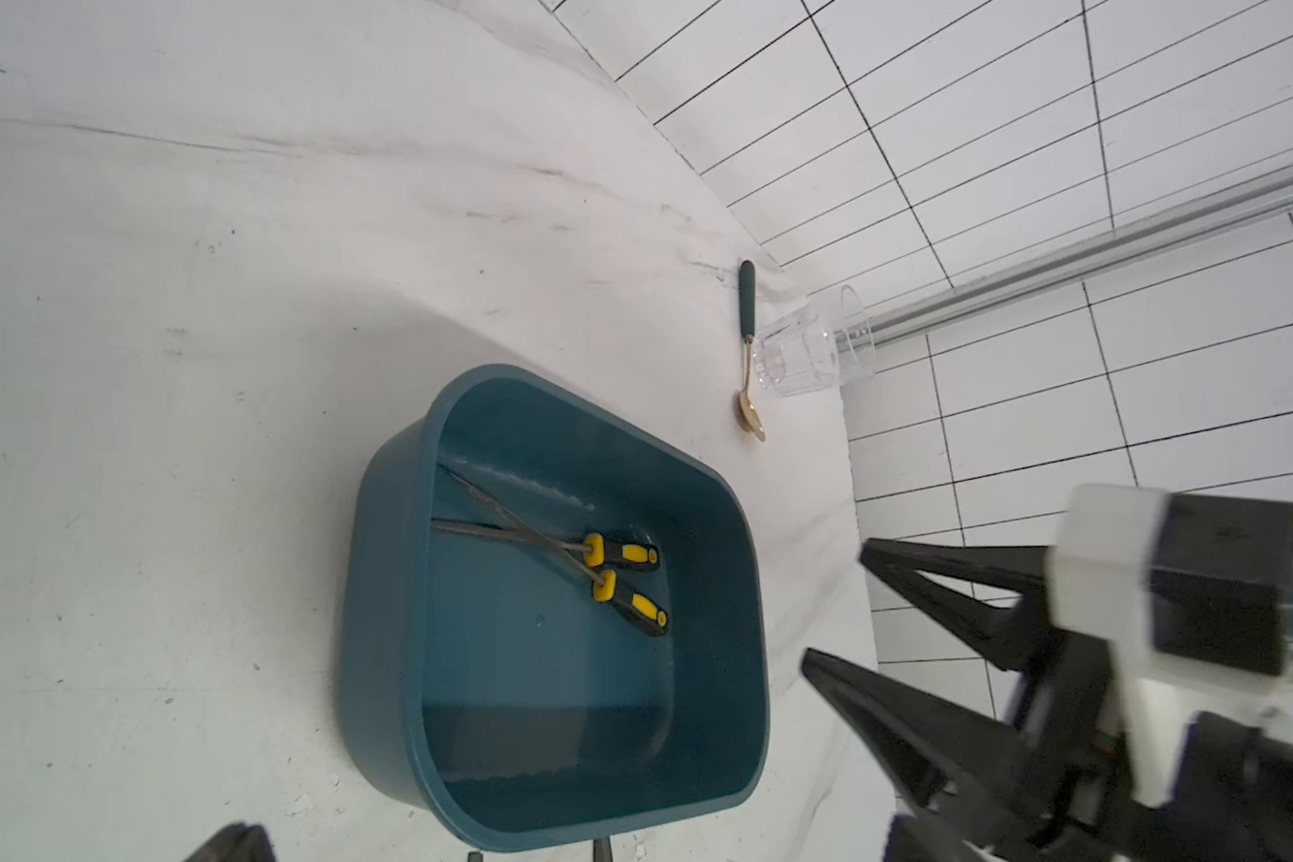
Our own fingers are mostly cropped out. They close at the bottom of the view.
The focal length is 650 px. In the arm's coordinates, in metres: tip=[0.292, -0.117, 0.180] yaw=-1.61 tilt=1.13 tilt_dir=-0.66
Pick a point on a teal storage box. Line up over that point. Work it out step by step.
Teal storage box: at (557, 726)
Going straight down, the gripper lands at: (128, 793)
Error right in the picture ≈ 0.192 m
Error up in the picture ≈ 0.019 m
Picture right, in the arm's axes = (cos(yaw), sin(yaw)) = (cos(-1.61), sin(-1.61)) = (-0.039, -0.999)
Picture up, in the arm's axes = (-sin(yaw), cos(yaw)) = (0.999, -0.039)
Move = error right * picture right + error up * picture up = 0.192 * (-0.039, -0.999) + 0.019 * (0.999, -0.039) = (0.011, -0.193) m
Target = tip + move = (0.292, -0.117) + (0.011, -0.193) = (0.303, -0.310) m
Length of the move = sqrt(0.011^2 + (-0.193)^2) = 0.193 m
Lined up to begin with (within 0.02 m)? 0.193 >= 0.02, so no
